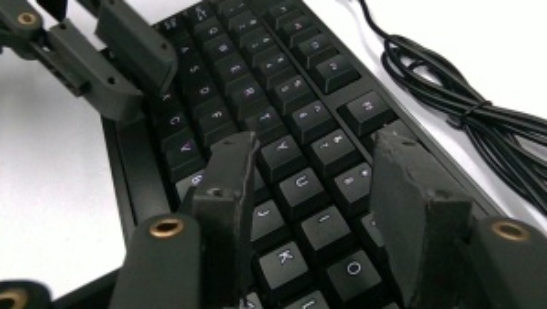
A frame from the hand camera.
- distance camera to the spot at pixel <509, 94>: 0.182 m
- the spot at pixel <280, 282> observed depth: 0.136 m
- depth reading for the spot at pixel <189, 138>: 0.182 m
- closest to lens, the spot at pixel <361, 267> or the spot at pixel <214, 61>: The spot at pixel <361, 267>
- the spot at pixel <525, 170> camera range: 0.150 m
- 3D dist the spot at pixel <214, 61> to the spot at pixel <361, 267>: 0.129 m
